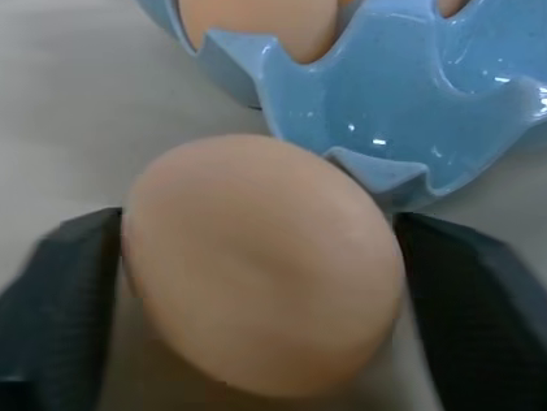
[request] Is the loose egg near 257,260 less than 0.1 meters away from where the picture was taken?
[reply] yes
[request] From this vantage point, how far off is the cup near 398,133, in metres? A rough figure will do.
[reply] 0.12 meters from the camera.
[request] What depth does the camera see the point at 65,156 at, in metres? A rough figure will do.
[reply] Around 0.13 meters.
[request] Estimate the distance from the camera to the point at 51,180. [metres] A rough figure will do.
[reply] Depth: 0.13 meters.
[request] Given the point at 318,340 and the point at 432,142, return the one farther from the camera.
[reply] The point at 432,142 is further away.
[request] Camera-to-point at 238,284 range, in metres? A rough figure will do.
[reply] Roughly 0.08 meters.
